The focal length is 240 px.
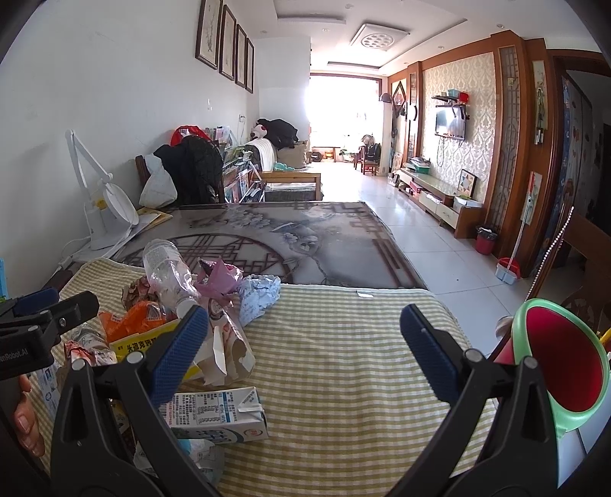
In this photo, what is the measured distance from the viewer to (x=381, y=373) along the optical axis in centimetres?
22.9

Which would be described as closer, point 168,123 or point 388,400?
point 388,400

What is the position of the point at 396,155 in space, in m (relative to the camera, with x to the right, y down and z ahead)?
(1.904, -1.753, 4.367)

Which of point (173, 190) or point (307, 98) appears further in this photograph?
point (307, 98)

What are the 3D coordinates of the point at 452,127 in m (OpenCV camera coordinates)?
(1.985, -1.518, 2.423)

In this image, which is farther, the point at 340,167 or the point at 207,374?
the point at 340,167

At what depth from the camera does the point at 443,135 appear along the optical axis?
2679 millimetres

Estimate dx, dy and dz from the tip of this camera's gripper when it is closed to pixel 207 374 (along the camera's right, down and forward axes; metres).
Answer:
(-0.096, 0.095, 0.061)

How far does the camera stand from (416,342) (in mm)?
84

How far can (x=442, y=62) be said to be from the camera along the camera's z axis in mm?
2234

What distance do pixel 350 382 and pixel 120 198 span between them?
0.736m

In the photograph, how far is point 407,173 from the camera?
3.357 metres

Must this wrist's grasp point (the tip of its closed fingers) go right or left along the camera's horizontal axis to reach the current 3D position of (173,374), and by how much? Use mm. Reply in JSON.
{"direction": "left", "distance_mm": 50}

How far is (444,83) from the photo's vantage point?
2.395 meters

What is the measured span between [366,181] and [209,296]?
4233 millimetres

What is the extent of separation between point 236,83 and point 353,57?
2.644 metres

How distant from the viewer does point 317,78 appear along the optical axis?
4115 millimetres

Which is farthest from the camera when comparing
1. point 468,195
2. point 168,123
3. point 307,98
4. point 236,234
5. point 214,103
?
point 307,98

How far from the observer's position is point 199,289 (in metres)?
0.264

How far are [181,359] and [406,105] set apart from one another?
4.858 metres

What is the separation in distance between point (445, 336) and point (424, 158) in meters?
4.106

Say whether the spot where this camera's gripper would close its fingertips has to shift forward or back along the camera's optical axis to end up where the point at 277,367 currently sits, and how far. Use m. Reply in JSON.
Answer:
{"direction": "forward", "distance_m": 0.113}

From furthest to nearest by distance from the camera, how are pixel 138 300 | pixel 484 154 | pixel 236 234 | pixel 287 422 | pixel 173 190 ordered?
pixel 484 154
pixel 173 190
pixel 236 234
pixel 138 300
pixel 287 422

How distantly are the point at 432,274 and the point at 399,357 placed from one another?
65.49 inches

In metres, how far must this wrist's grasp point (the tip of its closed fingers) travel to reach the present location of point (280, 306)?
0.220

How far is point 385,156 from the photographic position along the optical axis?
457.9 cm

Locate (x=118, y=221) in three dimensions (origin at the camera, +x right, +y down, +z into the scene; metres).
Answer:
(-0.532, -0.054, 0.521)
